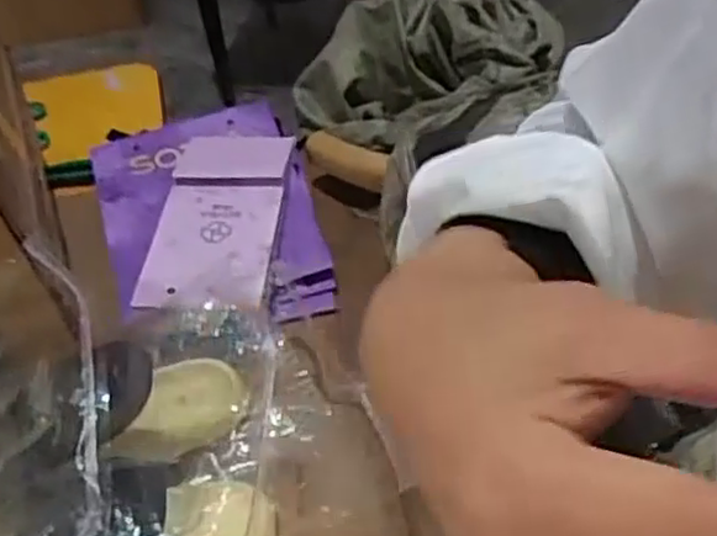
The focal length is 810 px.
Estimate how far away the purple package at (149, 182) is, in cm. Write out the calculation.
Opposite edges: (229, 107), (279, 321)
True span ≈ 23.1 cm
Apparent span = sqrt((279 - 229)^2 + (321 - 107)^2) = 220 px
Distance from the camera = focal length * true span / apparent span = 810 * 23.1 / 220 = 85.0 cm
